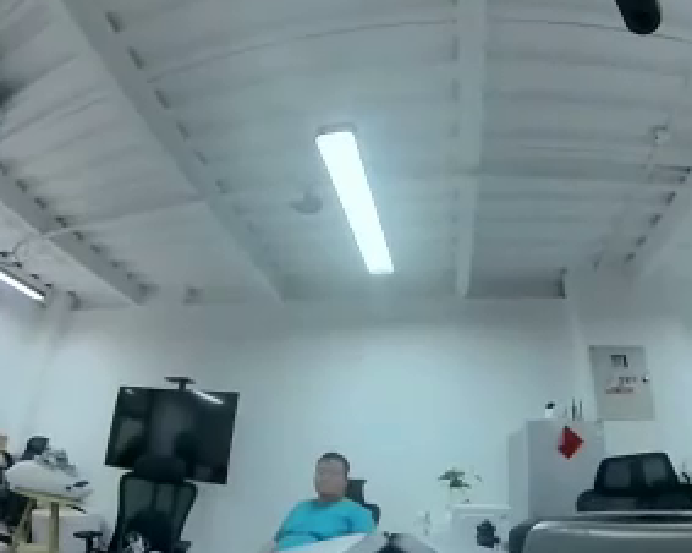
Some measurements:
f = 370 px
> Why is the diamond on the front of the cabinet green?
The diamond on the cabinet isn't green; it's red.
> Please determine whether the dark screen near (174,431) is closer to the camera than the ceiling light near (355,201). (yes/no)
no
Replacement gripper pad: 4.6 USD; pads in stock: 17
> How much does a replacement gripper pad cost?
4.6 USD
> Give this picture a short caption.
Low view of an office-like room
> Give the depth of pixel (514,179) relative to the camera. Give it in m.
Somewhere near 2.26 meters.
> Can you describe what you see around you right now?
I'm looking up into a white-walled room with a beamed ceiling. Someone is seated near the bottom of the view, with office chairs, a screen and a plant also around the room. A grey-white cabinet with a red diamond on it stands on the right.
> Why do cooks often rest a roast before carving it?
Resting lets the juices settle so that less runs out when the meat is cut.
